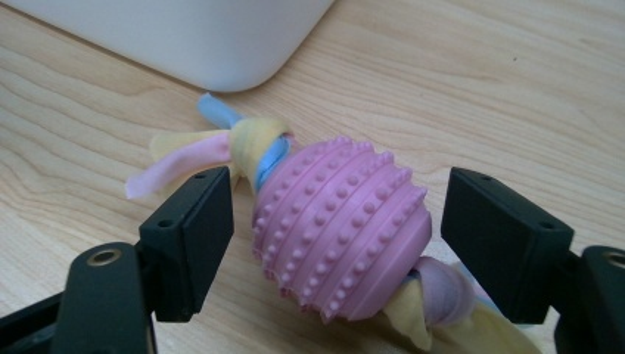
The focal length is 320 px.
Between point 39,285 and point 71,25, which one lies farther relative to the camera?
point 71,25

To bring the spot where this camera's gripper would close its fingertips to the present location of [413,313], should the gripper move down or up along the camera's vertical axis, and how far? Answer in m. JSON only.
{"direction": "down", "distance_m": 0.031}

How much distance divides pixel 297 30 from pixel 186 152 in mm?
84

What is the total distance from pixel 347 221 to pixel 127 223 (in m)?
0.102

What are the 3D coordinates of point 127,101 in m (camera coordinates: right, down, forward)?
(-0.095, -0.039, 0.164)

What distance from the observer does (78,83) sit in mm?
168

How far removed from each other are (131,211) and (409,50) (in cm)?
17.0

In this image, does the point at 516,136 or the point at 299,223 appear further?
the point at 516,136

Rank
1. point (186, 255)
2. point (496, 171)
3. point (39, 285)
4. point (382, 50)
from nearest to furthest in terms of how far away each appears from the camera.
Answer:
1. point (186, 255)
2. point (39, 285)
3. point (496, 171)
4. point (382, 50)

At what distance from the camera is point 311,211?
0.083 m

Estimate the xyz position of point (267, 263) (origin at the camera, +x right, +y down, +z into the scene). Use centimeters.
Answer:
(-1.3, 2.4, 9.0)

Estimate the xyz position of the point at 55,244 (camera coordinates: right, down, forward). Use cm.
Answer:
(-10.4, 2.7, 12.9)

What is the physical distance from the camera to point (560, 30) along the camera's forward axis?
0.203m

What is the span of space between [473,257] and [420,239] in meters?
0.014

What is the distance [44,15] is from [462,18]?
0.789ft

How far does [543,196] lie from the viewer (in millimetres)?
147

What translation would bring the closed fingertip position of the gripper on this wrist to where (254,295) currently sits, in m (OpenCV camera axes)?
(-0.031, 0.039, 0.010)

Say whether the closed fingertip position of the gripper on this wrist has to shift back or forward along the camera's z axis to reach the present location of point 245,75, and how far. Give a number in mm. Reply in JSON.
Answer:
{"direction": "forward", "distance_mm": 36}

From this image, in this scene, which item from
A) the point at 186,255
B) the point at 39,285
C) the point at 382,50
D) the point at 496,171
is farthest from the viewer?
the point at 382,50

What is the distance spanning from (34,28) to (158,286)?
0.673 feet

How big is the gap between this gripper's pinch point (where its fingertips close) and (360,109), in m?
0.070

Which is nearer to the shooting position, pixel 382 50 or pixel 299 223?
pixel 299 223

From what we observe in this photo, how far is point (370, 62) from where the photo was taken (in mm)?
183

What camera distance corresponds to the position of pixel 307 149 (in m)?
0.096

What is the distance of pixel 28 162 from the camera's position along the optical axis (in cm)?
14.6

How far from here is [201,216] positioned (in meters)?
0.075

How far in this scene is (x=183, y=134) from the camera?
0.121m
